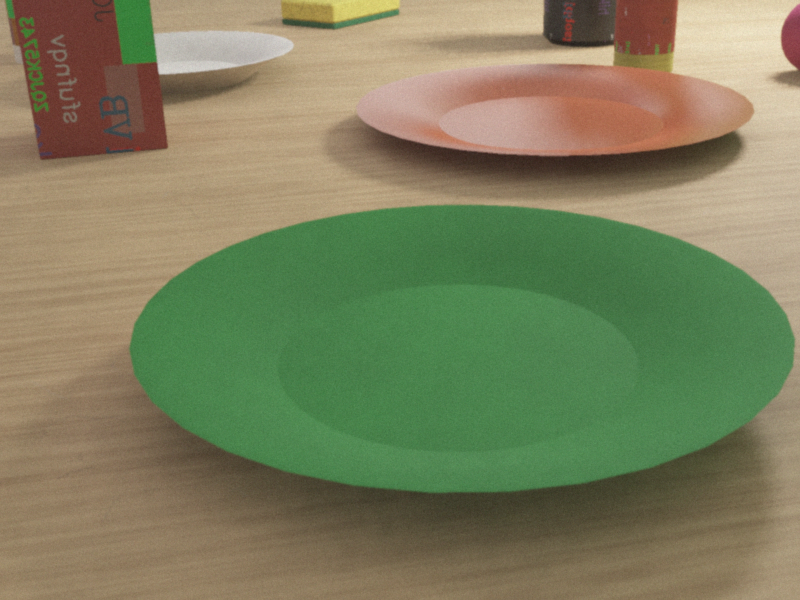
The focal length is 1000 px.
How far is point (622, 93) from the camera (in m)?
0.67
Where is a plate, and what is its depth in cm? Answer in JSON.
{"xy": [555, 110], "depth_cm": 64.4}
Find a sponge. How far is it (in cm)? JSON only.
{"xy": [336, 12], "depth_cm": 98.1}
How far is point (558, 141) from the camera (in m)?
0.58
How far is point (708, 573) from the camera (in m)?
0.24
